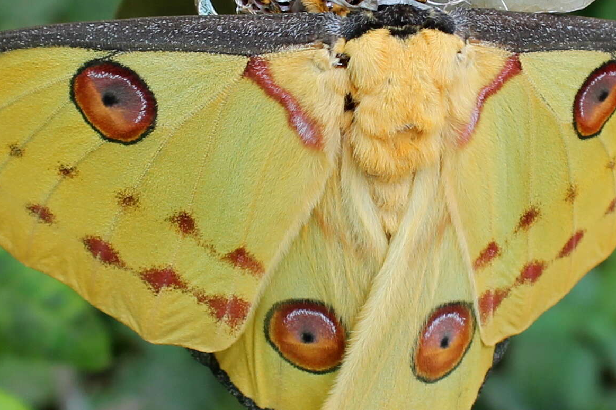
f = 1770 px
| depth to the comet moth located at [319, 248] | 34 cm. |
